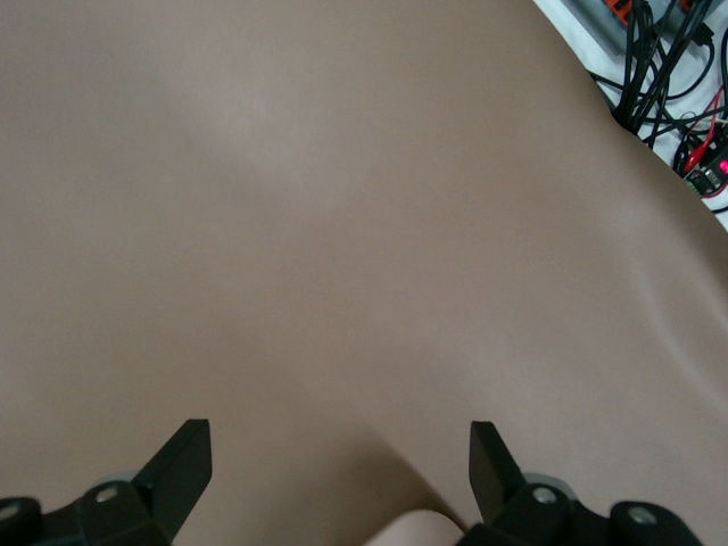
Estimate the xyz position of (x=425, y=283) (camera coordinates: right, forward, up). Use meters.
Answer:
(0.063, 0.480, -0.006)

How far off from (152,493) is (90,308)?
0.43 meters

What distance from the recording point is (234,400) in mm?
480

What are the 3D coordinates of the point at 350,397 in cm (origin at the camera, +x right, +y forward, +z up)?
(-1.8, 48.4, -13.1)

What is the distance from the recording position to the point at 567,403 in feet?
1.62

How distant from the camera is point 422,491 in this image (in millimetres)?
492

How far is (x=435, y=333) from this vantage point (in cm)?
48.4

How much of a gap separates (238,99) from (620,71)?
0.41m

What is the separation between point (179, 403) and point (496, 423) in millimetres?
351

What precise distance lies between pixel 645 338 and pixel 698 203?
0.16 meters

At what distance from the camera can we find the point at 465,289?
0.48 m

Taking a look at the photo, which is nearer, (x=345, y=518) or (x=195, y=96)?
(x=195, y=96)

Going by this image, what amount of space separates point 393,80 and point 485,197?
0.16m

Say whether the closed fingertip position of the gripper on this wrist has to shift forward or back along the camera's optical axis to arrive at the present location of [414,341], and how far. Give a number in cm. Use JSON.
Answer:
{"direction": "forward", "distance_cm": 31.9}

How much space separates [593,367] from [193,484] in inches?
18.56

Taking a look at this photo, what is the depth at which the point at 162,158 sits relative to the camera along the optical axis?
46.2 centimetres

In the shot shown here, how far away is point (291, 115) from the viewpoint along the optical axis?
1.525 ft

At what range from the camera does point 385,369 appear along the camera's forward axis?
1.588ft

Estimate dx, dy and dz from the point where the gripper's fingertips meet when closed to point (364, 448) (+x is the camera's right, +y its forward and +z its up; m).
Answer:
(0.007, 0.324, -0.127)

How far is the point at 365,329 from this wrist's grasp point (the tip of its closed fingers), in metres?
0.32

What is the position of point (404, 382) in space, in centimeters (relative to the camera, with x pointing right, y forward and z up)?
(4.1, 48.5, -11.5)

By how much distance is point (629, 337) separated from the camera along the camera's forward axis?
492 mm

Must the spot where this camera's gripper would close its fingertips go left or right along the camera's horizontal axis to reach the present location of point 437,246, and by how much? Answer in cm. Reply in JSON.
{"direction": "right", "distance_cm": 8.6}
